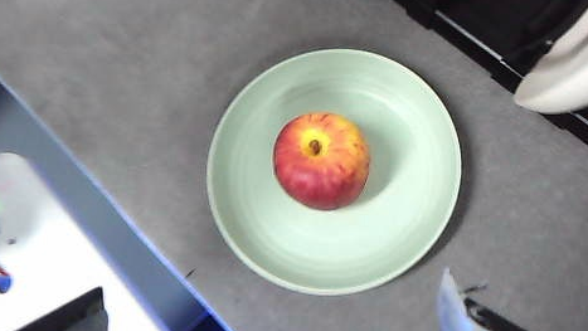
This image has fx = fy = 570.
In the approach direction, what's the distance between the fingertips and the green plate near (353,248)? 28 centimetres
Must the end effector translate rightward to align with the green plate near (353,248)? Return a boolean. true
whats the distance to the apple near (320,147) from the gripper fingers 28 centimetres
